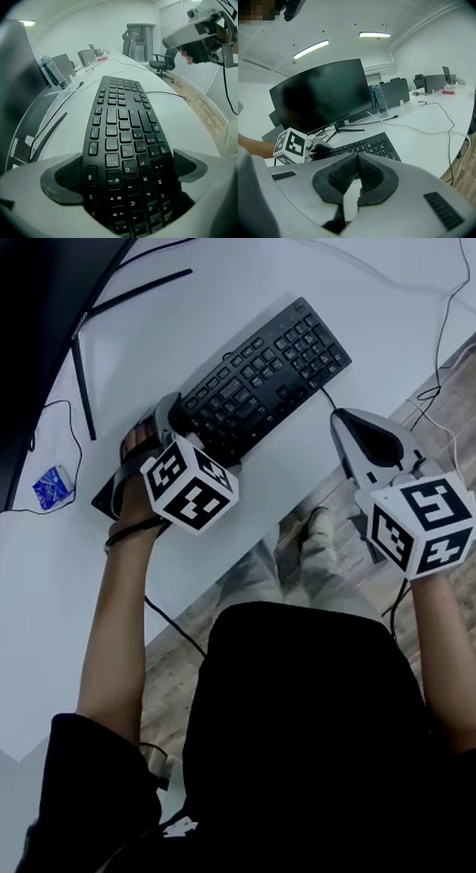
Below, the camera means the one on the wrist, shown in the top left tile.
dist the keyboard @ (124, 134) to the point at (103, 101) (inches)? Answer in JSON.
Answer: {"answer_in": 2.9}
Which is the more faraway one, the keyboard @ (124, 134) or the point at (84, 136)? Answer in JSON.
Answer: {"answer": "point at (84, 136)"}
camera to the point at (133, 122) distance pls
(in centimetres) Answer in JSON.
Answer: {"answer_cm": 10.9}
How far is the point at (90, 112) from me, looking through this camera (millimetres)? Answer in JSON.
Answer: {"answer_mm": 210}
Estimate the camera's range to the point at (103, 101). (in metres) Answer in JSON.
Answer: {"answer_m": 0.130}
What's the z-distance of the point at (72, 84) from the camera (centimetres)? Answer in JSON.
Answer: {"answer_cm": 47.8}
